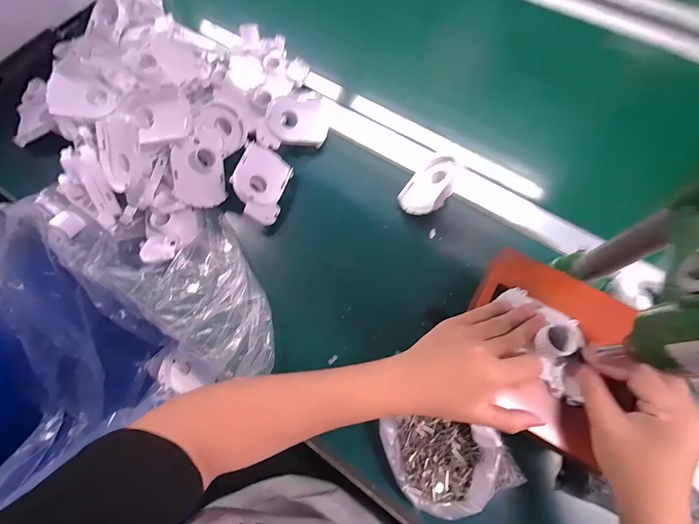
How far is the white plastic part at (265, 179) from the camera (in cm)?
42.9
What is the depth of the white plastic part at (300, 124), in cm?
47.6
